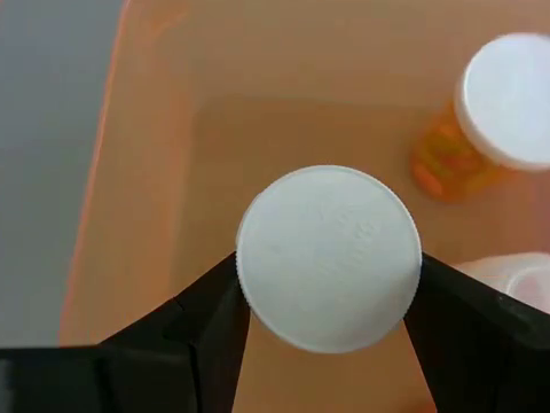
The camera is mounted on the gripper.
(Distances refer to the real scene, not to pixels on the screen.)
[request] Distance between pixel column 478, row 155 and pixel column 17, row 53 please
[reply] 0.218 m
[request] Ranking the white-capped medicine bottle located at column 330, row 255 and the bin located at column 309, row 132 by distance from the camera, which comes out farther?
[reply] The bin
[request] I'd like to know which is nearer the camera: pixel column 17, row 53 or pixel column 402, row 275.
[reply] Pixel column 402, row 275
